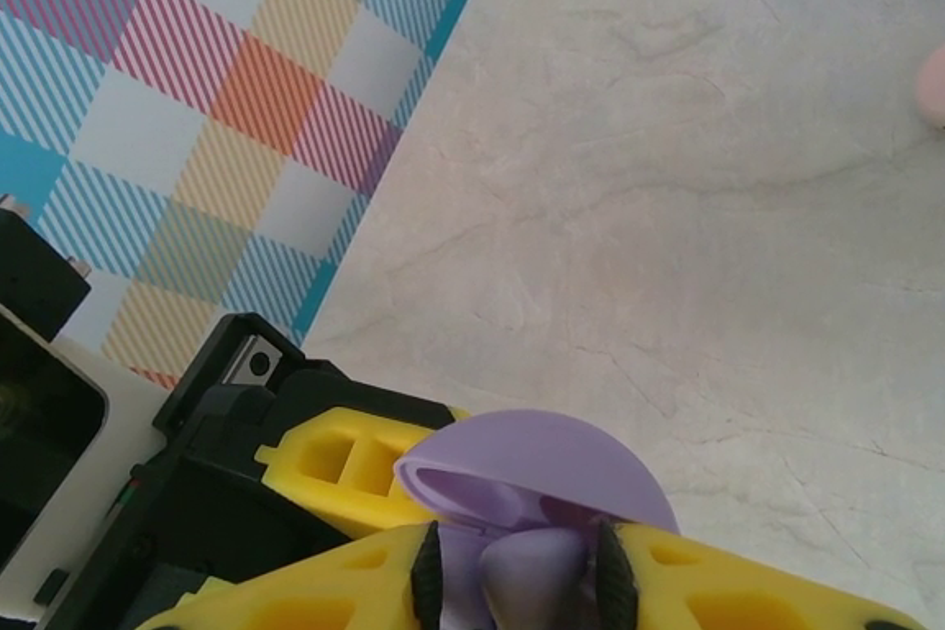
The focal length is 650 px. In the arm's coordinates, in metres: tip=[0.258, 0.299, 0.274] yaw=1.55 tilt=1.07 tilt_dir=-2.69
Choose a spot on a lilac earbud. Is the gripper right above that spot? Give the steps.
Lilac earbud: at (532, 570)
Where the gripper would land: (532, 558)
Error right in the picture: about 0.000 m
Error up in the picture: about -0.002 m
Picture right, in the arm's axes = (cos(yaw), sin(yaw)) = (cos(1.55), sin(1.55)) = (0.021, 1.000)
Picture up, in the arm's axes = (-sin(yaw), cos(yaw)) = (-1.000, 0.021)
Move = error right * picture right + error up * picture up = 0.000 * (0.021, 1.000) + (-0.002) * (-1.000, 0.021) = (0.002, 0.000) m
Goal = tip + move = (0.258, 0.299) + (0.002, 0.000) = (0.260, 0.299) m
Distance to move = sqrt(0.002^2 + 0.000^2) = 0.002 m
Lined up (within 0.02 m)? 0.002 < 0.02, so yes
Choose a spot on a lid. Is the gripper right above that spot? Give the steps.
Lid: at (506, 468)
Where the gripper would land: (532, 558)
Error right in the picture: about 0.001 m
Error up in the picture: about 0.012 m
Picture right, in the arm's axes = (cos(yaw), sin(yaw)) = (cos(1.55), sin(1.55)) = (0.021, 1.000)
Picture up, in the arm's axes = (-sin(yaw), cos(yaw)) = (-1.000, 0.021)
Move = error right * picture right + error up * picture up = 0.001 * (0.021, 1.000) + 0.012 * (-1.000, 0.021) = (-0.012, 0.001) m
Goal = tip + move = (0.258, 0.299) + (-0.012, 0.001) = (0.246, 0.300) m
Distance to move = sqrt((-0.012)^2 + 0.001^2) = 0.012 m
Lined up (within 0.02 m)? 0.012 < 0.02, so yes
